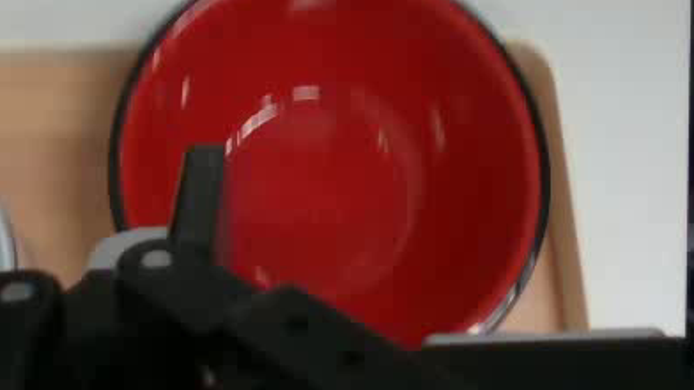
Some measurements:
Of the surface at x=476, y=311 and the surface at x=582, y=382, the surface at x=582, y=382 is higher.
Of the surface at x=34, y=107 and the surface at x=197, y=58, the surface at x=34, y=107 is lower.
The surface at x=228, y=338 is 32 cm above the table.
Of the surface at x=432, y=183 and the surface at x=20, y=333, the surface at x=20, y=333 is higher.
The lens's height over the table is 44 cm.
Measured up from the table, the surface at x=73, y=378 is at 30 cm.
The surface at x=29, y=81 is 0 cm above the table.
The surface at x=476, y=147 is 3 cm above the table.
